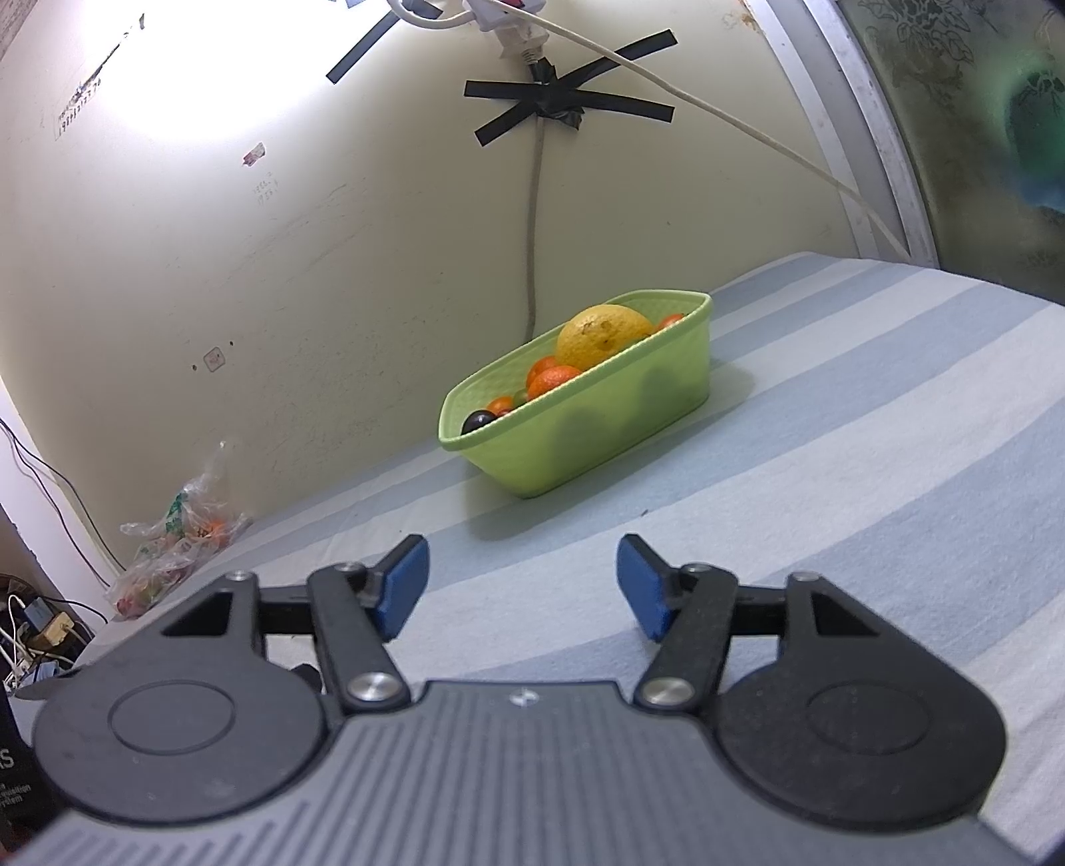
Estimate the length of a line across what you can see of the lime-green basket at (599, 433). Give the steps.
Physical size: about 15.1 cm
Edge pixels: (464, 458), (710, 324)
Size in pixels = sqrt((710 - 464)^2 + (458 - 324)^2) = 280 px
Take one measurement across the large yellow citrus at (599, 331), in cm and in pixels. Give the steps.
Physical size: about 5.9 cm
Edge pixels: (554, 357), (637, 311)
Size in pixels = sqrt((637 - 554)^2 + (357 - 311)^2) = 95 px
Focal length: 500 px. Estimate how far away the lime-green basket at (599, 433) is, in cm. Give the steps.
Depth = focal length * physical size / size in pixels = 500 * 15.1 / 280 = 27.0 cm
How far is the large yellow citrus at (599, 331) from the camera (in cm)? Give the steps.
Depth = focal length * physical size / size in pixels = 500 * 5.9 / 95 = 31.1 cm
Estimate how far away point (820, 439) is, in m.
0.187
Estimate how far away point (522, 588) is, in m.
0.213
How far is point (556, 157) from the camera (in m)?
0.449
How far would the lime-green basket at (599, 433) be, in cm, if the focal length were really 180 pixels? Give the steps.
Depth = focal length * physical size / size in pixels = 180 * 15.1 / 280 = 9.7 cm
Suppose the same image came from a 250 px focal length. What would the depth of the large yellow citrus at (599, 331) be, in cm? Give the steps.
Depth = focal length * physical size / size in pixels = 250 * 5.9 / 95 = 15.5 cm
